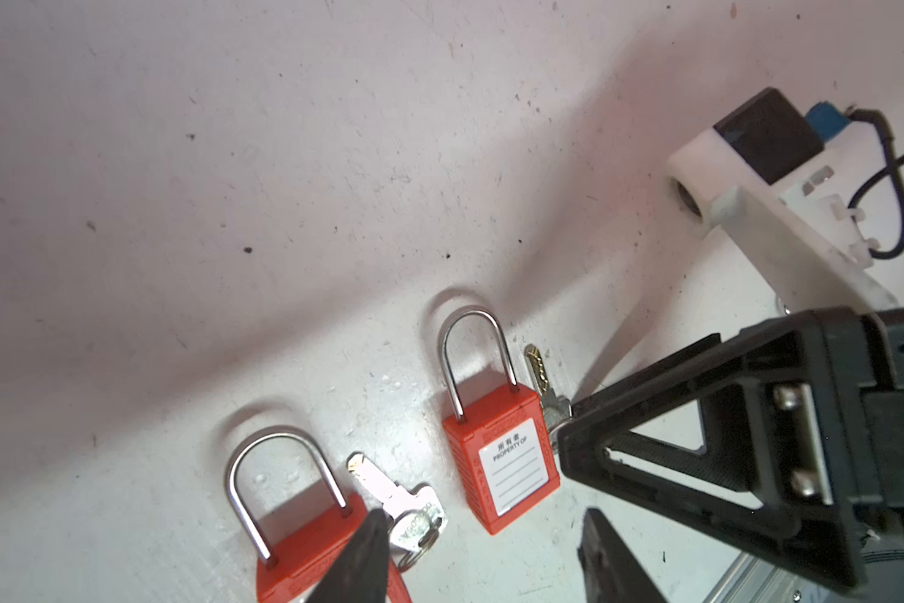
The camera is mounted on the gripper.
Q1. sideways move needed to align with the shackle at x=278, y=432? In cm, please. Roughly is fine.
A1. Left: 7 cm.

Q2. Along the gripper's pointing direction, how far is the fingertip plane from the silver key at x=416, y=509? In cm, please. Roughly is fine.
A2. Approx. 6 cm.

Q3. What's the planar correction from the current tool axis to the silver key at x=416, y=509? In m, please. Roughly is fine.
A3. Left: 0.03 m; down: 0.06 m.

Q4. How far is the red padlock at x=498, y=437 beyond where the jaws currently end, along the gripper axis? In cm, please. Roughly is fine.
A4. Approx. 6 cm.

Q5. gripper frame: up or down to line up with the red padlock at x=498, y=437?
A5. Down.

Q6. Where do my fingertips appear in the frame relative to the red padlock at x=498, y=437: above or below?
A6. Below.

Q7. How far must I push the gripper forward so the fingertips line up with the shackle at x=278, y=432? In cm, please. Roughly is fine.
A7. Approx. 4 cm.

